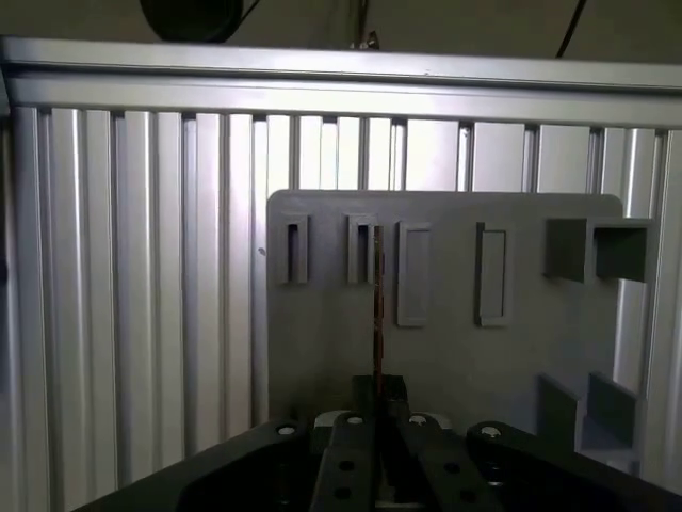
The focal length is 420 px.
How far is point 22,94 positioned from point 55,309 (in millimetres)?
121

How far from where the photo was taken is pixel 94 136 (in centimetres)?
23.3

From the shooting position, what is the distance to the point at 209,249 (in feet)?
0.79

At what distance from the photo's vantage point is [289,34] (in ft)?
3.34

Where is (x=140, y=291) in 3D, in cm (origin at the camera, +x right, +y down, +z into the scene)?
(-11.6, 1.8, 24.1)

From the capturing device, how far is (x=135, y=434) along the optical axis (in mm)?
248

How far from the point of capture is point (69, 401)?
0.801 ft

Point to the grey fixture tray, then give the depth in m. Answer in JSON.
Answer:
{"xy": [448, 353], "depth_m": 0.243}

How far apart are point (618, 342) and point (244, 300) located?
227 mm

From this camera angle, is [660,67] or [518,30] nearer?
[660,67]

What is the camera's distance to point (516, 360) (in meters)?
0.25

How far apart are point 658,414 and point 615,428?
0.06 m

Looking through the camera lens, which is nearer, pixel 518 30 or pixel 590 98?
pixel 590 98

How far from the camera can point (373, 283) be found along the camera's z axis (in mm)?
236

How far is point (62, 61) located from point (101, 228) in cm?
9.3

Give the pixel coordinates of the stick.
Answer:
[378, 309]

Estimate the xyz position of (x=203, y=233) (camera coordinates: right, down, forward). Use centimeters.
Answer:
(-7.9, -1.6, 24.0)

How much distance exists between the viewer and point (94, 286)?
239 millimetres

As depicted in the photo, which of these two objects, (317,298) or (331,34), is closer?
(317,298)
